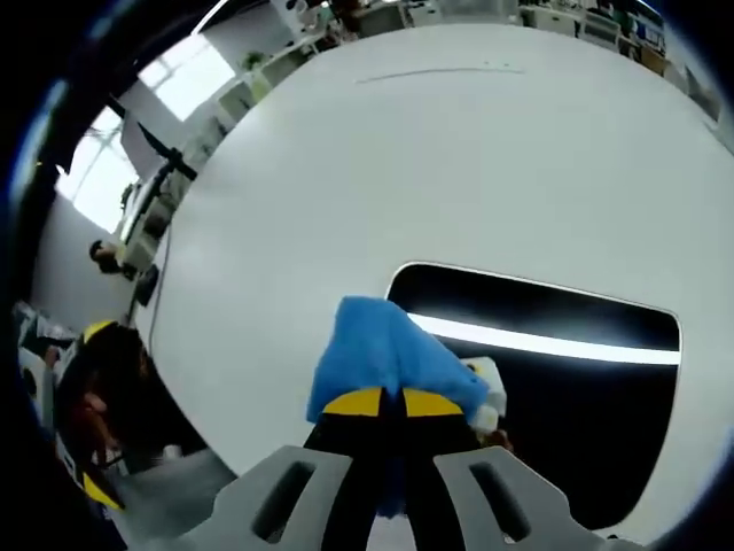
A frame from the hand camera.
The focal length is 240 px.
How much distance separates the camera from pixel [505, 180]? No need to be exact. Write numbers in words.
one hundred sixty-four millimetres
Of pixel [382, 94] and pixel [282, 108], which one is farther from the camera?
pixel [282, 108]
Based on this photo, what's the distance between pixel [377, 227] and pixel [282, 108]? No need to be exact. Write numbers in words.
four hundred eighty-two millimetres
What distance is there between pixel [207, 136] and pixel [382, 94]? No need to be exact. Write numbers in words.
four thousand seven hundred seventy-eight millimetres
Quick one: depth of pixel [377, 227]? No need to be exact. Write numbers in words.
one hundred eighty-six millimetres
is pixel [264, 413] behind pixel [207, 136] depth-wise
nope
